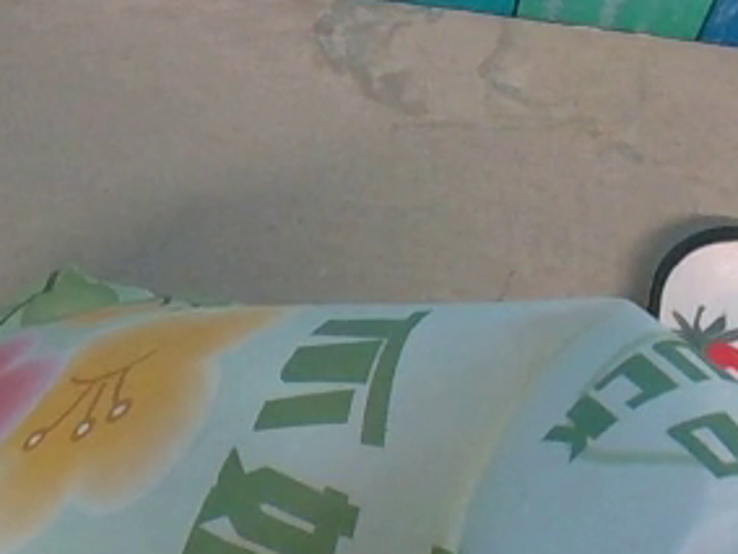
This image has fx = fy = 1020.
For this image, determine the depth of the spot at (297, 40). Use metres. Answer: 0.457
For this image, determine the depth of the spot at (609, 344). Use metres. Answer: 0.109
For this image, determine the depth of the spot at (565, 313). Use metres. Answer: 0.122
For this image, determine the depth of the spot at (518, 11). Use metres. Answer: 0.496
